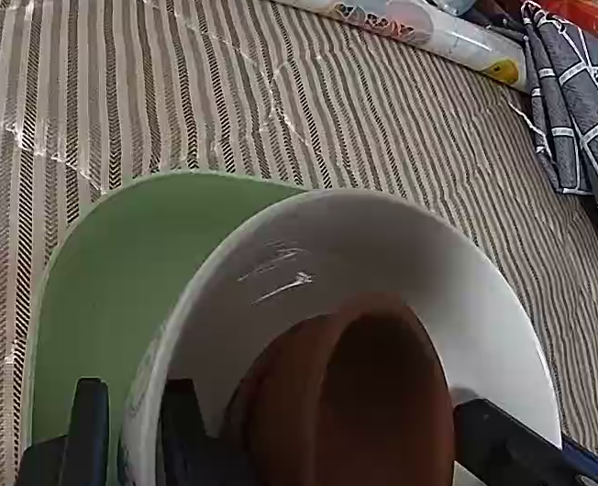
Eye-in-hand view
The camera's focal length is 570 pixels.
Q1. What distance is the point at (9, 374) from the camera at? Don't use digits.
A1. fourteen centimetres

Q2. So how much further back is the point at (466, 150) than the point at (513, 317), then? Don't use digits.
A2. eighteen centimetres

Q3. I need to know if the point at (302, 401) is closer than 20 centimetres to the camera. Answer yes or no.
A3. yes

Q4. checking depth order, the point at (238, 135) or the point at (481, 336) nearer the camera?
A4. the point at (481, 336)

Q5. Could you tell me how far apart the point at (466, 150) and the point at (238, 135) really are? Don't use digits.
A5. sixteen centimetres

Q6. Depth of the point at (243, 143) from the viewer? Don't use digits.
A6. twenty-three centimetres

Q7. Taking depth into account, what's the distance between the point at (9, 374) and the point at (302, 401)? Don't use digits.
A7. nine centimetres

